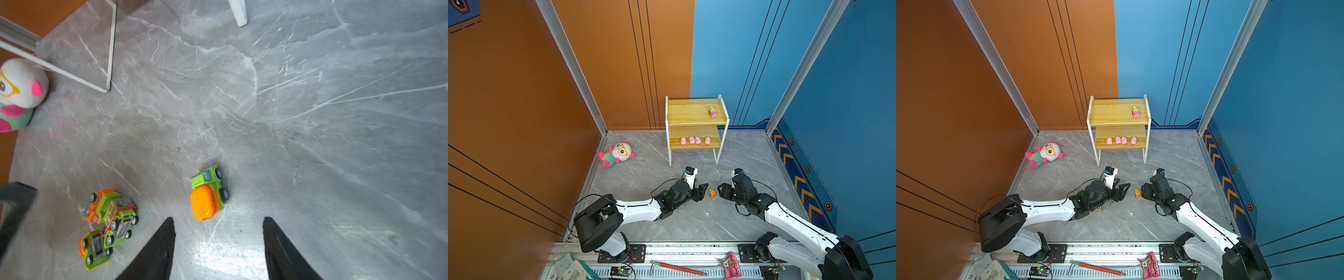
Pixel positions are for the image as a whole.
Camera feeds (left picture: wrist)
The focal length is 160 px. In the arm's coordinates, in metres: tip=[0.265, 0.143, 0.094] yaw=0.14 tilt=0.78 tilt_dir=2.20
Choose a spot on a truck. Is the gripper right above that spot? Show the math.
Truck: at (208, 193)
Where the gripper would land: (252, 202)
Error right in the picture ≈ -0.036 m
Error up in the picture ≈ 0.010 m
Picture right, in the arm's axes = (cos(yaw), sin(yaw)) = (cos(0.14), sin(0.14)) = (0.990, 0.140)
Picture up, in the arm's axes = (-sin(yaw), cos(yaw)) = (-0.140, 0.990)
Move = error right · picture right + error up · picture up = -0.036 · (0.990, 0.140) + 0.010 · (-0.140, 0.990) = (-0.037, 0.005) m
New position = tip + move = (0.265, 0.143) + (-0.037, 0.005) = (0.228, 0.148) m
Distance to move = √((-0.037)² + 0.005²) = 0.037 m
Lined up (within 0.02 m)? 0.037 ≥ 0.02, so no
